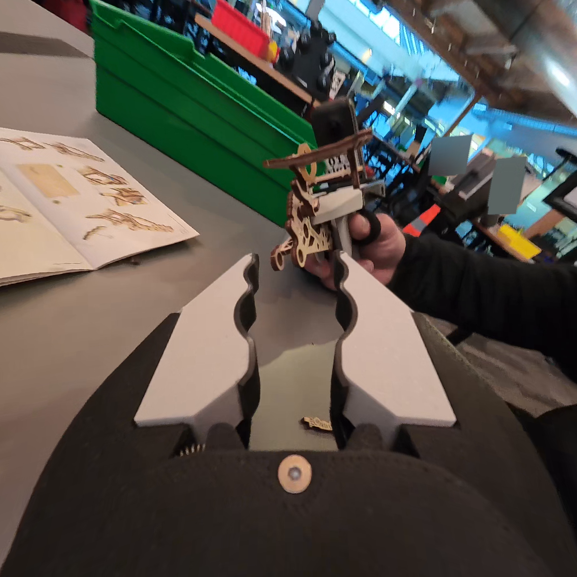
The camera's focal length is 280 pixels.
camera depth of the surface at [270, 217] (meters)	0.36
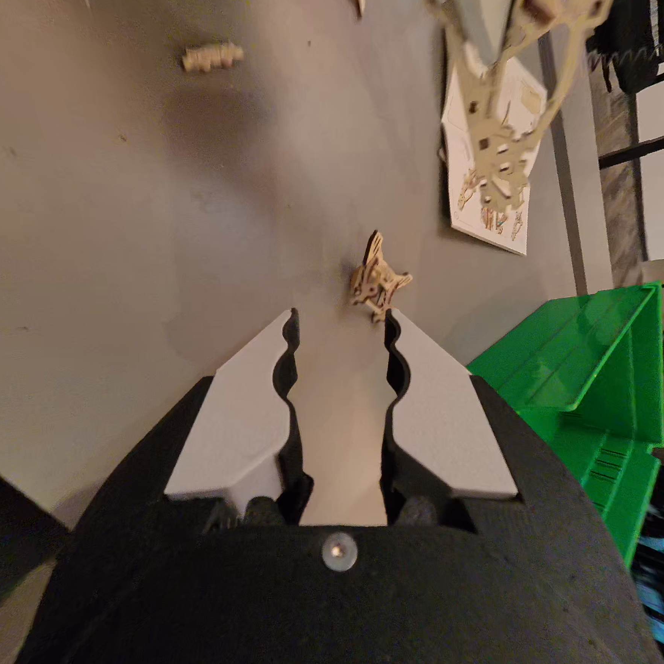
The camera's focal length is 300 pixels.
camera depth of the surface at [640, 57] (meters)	1.04
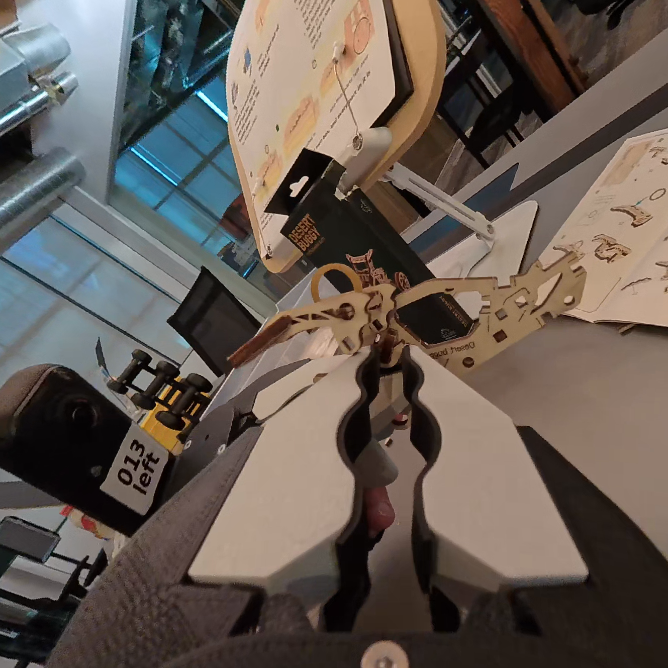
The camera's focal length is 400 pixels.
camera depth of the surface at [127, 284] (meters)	5.46
